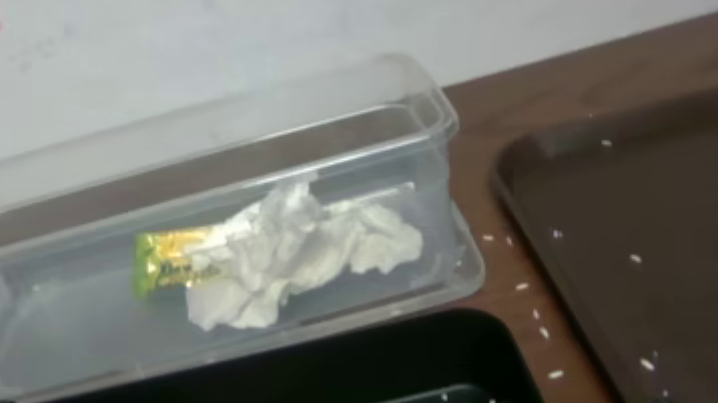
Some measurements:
How far away from the viewer does the spot at pixel (x=490, y=259) sit? -> 39.0 cm
Is the separation between the spot at pixel (x=27, y=225) and the camera under 29 cm? (yes/no) -> no
Let me know the depth of the spot at pixel (x=141, y=181). -> 45.7 cm
What is the depth value of the spot at pixel (x=660, y=59)? -> 57.7 cm
Quick one: the spot at pixel (x=233, y=3) nearer the lens than the spot at pixel (x=227, y=241)? (yes/no) -> no
If I'm looking through this camera, how far away is the spot at pixel (x=514, y=59)? -> 62.9 cm
